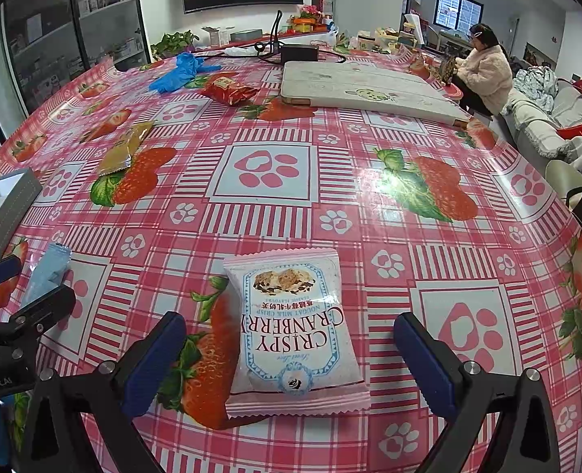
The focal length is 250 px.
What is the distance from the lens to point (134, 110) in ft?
0.898

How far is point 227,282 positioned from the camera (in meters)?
0.123

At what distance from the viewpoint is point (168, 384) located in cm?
9.0

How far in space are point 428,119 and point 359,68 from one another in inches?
6.65

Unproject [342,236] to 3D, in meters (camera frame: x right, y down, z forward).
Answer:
(0.029, 0.000, 0.140)

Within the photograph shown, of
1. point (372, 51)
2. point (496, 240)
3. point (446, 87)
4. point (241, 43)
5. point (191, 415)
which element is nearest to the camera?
point (191, 415)

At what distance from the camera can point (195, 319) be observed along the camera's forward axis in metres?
0.110

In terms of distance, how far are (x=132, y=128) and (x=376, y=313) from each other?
28.0cm

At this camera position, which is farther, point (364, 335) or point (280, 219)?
point (280, 219)

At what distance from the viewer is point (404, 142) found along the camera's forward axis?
206mm

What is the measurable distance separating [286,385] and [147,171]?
0.624 ft

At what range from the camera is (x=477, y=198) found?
0.163 meters

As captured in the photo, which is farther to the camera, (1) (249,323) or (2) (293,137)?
(2) (293,137)

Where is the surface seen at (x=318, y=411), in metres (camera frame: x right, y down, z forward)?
(0.011, 0.068, 0.080)

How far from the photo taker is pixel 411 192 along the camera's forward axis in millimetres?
163

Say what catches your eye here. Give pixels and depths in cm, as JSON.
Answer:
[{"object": "cranberry packet", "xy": [293, 334], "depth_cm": 9.0}]

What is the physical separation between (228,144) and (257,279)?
0.449ft

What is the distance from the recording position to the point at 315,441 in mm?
77
